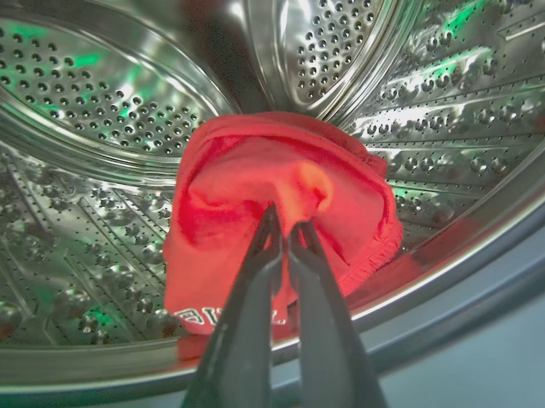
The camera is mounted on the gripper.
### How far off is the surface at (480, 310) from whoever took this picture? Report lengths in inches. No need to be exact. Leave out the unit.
5

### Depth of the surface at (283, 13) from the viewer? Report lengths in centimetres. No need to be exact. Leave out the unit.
31

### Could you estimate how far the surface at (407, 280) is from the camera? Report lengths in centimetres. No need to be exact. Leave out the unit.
17

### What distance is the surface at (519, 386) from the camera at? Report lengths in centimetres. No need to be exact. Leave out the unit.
11

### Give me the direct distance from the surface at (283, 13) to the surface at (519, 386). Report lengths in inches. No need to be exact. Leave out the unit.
15

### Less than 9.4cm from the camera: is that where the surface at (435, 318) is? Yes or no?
no

